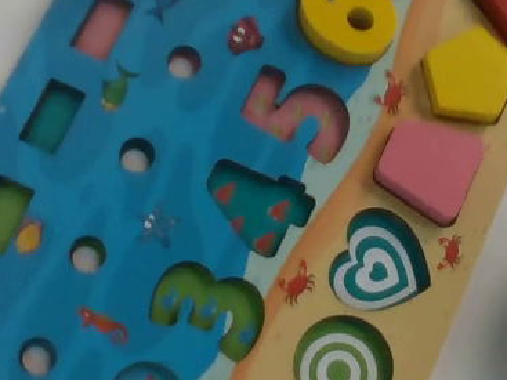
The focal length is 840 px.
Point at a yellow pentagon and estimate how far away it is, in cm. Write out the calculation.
Pixel: (471, 71)
Edge pixels: (463, 118), (477, 26)
Apparent span = sqrt((477 - 463)**2 + (118 - 26)**2) = 93 px
True span ~ 3.6 cm
Depth = focal length * true span / apparent span = 840 * 3.6 / 93 = 32.5 cm
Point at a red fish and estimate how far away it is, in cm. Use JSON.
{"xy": [243, 39], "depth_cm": 31.2}
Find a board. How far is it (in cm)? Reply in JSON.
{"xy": [127, 292], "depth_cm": 29.1}
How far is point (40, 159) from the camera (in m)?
0.298
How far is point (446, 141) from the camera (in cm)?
30.3
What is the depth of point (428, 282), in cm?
29.9
